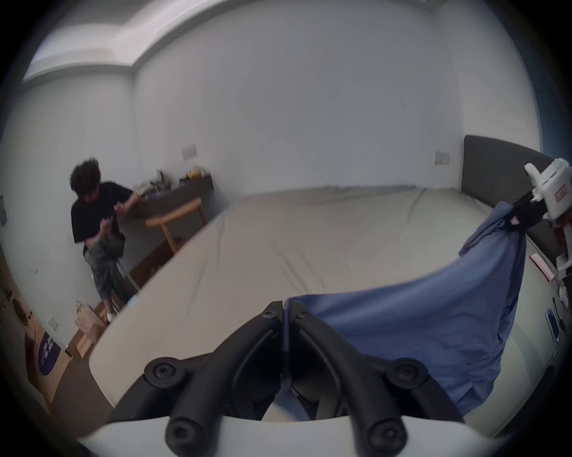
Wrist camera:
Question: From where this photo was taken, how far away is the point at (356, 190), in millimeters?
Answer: 1102 mm

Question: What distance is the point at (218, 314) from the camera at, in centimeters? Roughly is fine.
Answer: 39 cm

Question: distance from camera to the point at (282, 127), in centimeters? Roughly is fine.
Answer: 109 cm

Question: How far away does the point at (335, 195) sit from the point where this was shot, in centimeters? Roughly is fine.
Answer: 107 cm

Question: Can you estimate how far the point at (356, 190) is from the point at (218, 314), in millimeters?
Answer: 1096 mm

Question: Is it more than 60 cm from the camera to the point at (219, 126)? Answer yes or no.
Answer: yes

